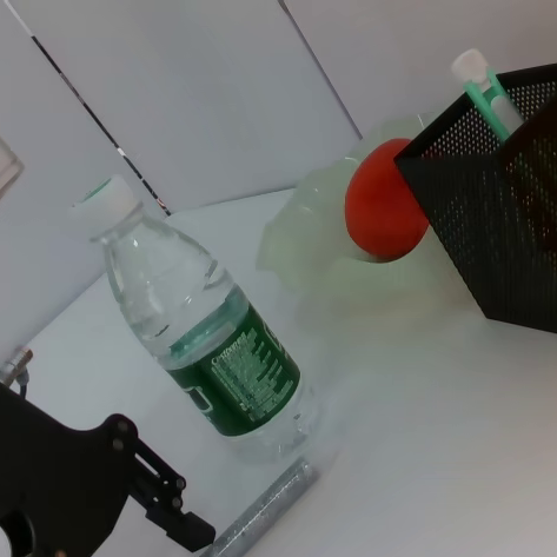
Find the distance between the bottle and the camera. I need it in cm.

About 36.2 cm.

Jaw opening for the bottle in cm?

About 5.7 cm.

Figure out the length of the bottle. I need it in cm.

About 17.9 cm.

